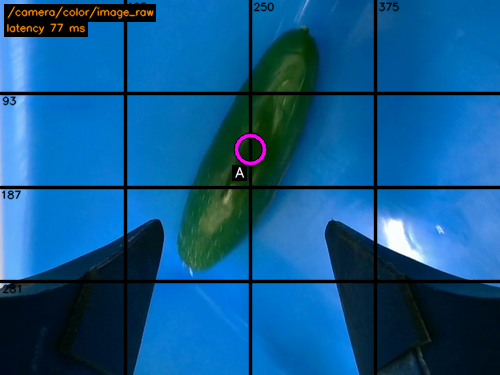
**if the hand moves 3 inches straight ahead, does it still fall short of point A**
nope

